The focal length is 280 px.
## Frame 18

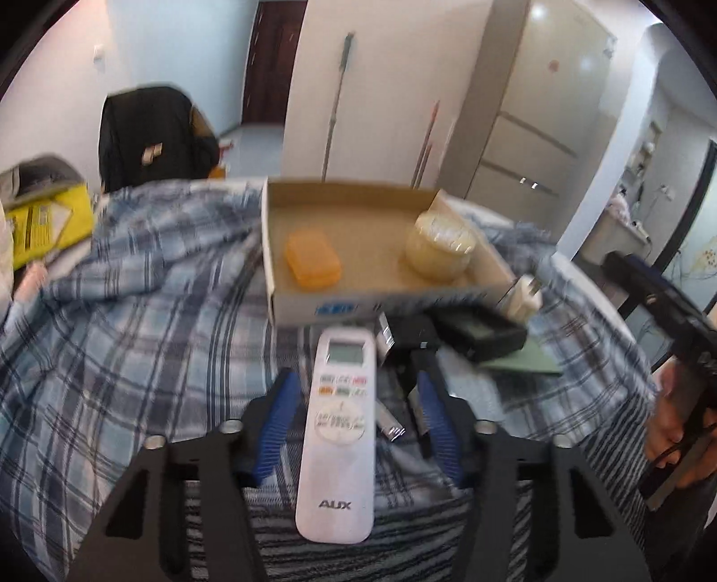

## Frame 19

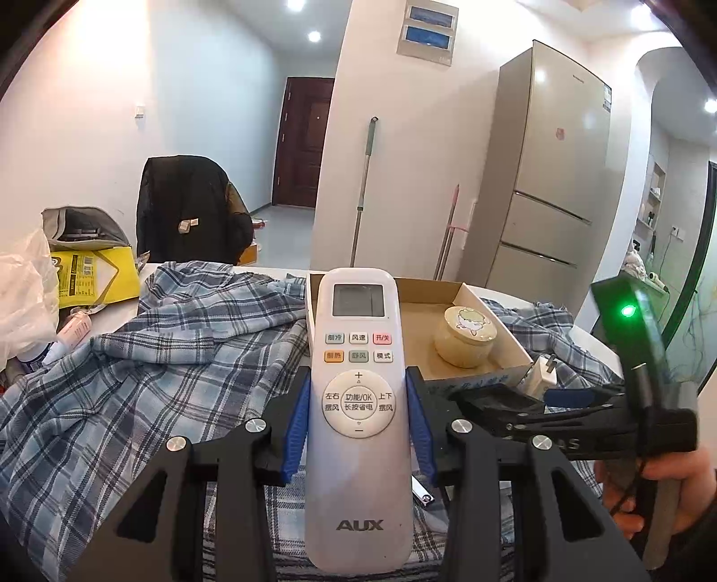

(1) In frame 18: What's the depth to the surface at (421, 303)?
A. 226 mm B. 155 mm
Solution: A
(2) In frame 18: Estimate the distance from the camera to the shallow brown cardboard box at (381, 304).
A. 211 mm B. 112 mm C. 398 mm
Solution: A
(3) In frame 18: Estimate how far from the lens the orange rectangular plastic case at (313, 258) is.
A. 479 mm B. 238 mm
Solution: B
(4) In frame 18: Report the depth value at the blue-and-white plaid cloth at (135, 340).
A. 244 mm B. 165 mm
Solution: B
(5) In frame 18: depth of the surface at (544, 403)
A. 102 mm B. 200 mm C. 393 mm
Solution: B
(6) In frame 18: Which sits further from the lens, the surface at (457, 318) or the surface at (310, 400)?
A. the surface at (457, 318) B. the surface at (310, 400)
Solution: A
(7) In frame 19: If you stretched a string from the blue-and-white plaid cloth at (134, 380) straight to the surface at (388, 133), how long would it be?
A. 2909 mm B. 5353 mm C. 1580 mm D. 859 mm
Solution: C
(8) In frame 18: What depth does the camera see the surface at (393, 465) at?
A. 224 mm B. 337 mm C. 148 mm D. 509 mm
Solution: C
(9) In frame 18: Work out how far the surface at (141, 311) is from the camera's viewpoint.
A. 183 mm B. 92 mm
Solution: A
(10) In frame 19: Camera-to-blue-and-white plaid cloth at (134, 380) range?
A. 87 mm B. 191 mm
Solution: B
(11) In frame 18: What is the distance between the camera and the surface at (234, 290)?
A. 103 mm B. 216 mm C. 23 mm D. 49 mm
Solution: B
